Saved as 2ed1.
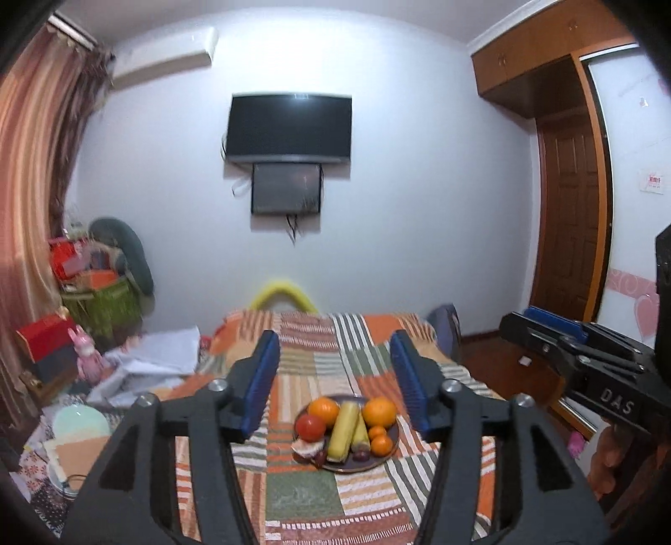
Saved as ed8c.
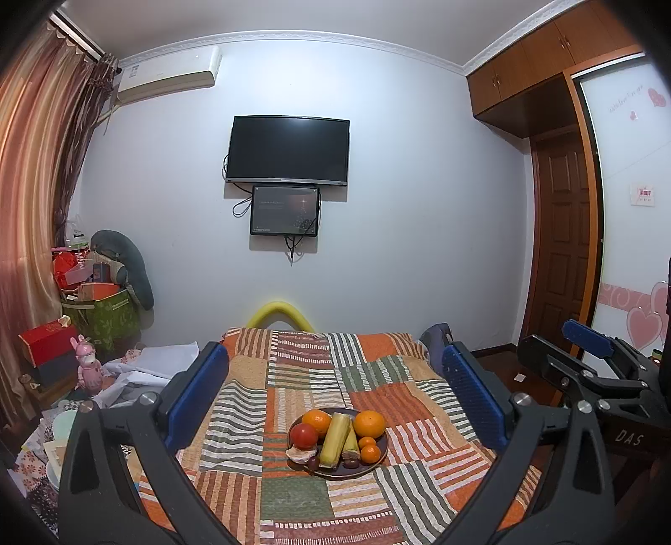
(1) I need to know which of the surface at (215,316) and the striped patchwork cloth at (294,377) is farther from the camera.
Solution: The surface at (215,316).
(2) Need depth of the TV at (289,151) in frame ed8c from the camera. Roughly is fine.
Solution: 1.4 meters.
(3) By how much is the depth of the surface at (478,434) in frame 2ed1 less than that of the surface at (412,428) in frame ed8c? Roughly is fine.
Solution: 0.4 meters.
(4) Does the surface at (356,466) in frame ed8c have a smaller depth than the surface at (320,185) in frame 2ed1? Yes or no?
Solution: Yes.
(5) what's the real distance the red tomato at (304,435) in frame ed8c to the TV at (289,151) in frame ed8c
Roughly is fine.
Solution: 1.4 meters.
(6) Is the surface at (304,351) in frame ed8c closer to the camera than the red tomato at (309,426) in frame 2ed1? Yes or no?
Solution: No.
